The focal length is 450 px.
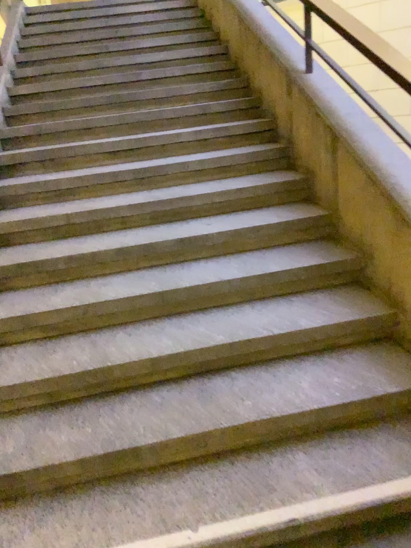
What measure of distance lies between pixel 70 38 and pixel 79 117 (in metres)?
1.64

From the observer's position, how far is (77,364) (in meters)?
1.89

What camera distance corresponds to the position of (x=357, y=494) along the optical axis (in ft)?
4.89

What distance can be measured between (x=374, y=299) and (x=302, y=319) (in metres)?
0.38

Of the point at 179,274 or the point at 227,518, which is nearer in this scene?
the point at 227,518

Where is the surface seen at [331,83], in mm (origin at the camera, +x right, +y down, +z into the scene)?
(737, -1068, 2625)

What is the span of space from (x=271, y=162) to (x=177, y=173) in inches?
25.0

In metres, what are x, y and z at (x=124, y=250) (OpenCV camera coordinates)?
(-0.43, -0.09, 2.40)

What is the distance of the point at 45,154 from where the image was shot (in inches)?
123

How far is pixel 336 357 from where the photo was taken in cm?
200

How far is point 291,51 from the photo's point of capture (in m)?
2.91

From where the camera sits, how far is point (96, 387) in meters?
1.92

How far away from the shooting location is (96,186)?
9.51 ft

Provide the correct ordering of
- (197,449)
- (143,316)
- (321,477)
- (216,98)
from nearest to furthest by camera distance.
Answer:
(321,477) → (197,449) → (143,316) → (216,98)

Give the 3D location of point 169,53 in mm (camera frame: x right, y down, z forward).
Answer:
(-331, -2001, 4230)

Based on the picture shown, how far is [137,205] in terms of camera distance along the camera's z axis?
2.69 m

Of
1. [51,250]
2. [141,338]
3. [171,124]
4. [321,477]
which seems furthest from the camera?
[171,124]

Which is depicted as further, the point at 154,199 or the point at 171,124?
the point at 171,124

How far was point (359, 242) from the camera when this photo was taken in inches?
88.3

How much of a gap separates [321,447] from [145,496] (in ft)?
2.20

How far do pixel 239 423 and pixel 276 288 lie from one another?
775mm

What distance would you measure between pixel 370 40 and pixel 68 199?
6.11 ft
